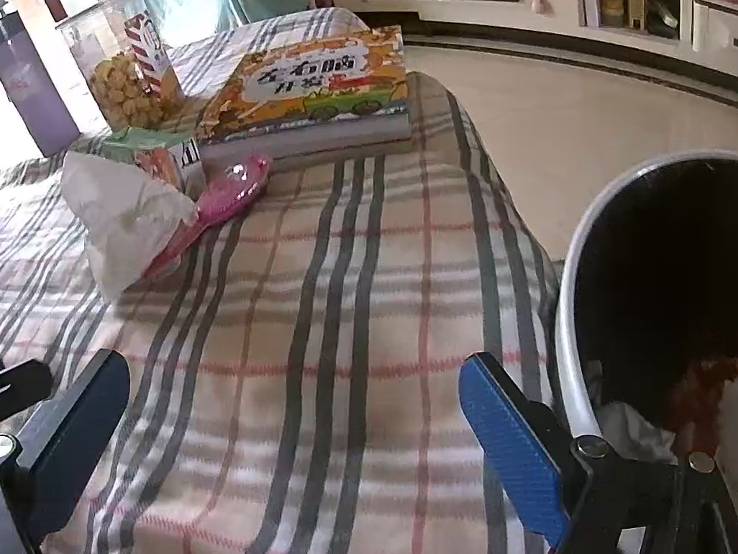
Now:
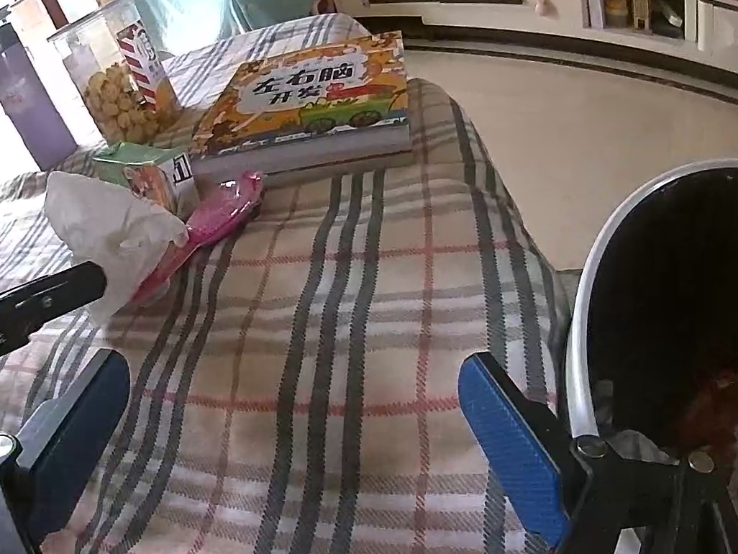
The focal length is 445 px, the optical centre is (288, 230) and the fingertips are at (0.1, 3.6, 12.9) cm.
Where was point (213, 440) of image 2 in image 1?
[225, 405]
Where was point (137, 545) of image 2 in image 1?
[151, 506]
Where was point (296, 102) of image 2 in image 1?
[300, 91]
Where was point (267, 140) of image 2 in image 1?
[272, 127]
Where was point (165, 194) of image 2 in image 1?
[173, 176]
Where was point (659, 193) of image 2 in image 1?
[643, 179]
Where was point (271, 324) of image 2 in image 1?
[279, 295]
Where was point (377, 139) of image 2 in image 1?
[377, 127]
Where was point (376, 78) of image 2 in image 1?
[377, 69]
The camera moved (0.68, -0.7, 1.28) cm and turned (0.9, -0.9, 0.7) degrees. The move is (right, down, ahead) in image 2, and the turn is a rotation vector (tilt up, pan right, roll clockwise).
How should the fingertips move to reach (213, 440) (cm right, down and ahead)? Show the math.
In image 1: (225, 405)
Lens distortion: too large to triangulate
Depth ≈ 15.5 cm
Right of the camera ≈ -2.9 cm
Down from the camera ≈ 8.0 cm
From the fingertips = (right, down, depth) - fingertips = (-2.9, 8.0, 15.5) - (0.1, 3.6, 12.9) = (-3.0, 4.4, 2.6) cm
Between the fingers? no
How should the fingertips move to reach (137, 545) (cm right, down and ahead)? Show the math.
In image 1: (151, 506)
Lens distortion: too large to triangulate
Depth ≈ 12.7 cm
Right of the camera ≈ -5.6 cm
Down from the camera ≈ 11.7 cm
From the fingertips = (right, down, depth) - fingertips = (-5.6, 11.7, 12.7) - (0.1, 3.6, 12.9) = (-5.7, 8.1, -0.2) cm
Between the fingers? no
